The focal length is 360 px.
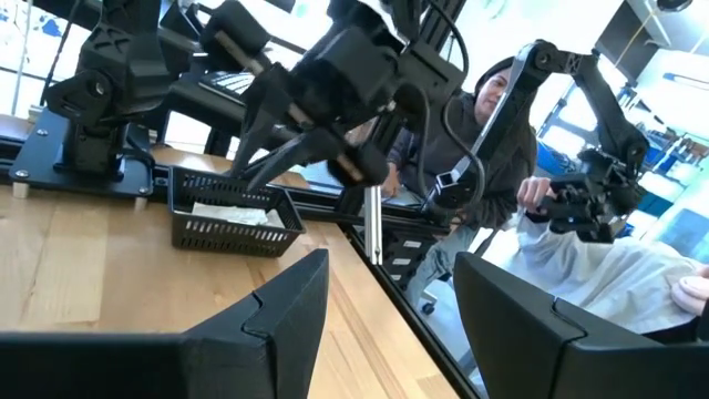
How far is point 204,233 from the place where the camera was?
0.40 m

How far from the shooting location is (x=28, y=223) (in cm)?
34.2

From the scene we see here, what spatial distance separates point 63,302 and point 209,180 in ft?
0.71

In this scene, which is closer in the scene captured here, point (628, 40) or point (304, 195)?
point (304, 195)

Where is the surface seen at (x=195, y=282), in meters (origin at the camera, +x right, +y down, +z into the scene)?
(-0.168, 0.082, 0.369)

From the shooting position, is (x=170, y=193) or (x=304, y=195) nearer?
(x=170, y=193)

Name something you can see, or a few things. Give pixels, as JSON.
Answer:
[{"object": "black basket", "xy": [232, 216]}]

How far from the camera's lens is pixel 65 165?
1.298 feet

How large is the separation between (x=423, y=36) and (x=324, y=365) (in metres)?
0.45

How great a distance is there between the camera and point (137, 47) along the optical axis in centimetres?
36.0

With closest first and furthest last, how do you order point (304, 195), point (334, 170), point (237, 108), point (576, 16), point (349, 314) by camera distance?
point (334, 170) → point (349, 314) → point (304, 195) → point (237, 108) → point (576, 16)

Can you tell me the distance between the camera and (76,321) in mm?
279

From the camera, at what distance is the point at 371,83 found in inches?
10.73

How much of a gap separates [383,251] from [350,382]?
36.2 centimetres

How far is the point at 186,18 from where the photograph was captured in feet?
2.17

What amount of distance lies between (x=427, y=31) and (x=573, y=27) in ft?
11.59

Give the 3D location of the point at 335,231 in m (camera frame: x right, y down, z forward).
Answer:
(-0.038, 0.047, 0.602)

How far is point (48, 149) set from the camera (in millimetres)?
411
